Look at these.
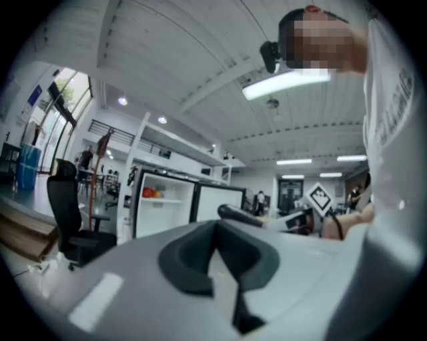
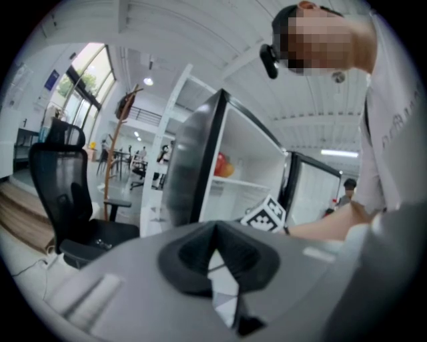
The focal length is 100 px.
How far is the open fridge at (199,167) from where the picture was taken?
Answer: ~17 centimeters
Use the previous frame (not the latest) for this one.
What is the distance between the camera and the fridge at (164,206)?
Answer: ~78 centimeters
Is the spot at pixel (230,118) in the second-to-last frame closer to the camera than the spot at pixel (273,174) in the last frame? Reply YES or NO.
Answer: NO
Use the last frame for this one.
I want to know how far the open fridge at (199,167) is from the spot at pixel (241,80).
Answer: ~226 centimeters
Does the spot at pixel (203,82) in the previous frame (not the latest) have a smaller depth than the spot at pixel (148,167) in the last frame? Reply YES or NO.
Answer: NO
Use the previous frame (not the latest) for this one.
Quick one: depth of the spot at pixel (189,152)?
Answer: ~187 centimeters
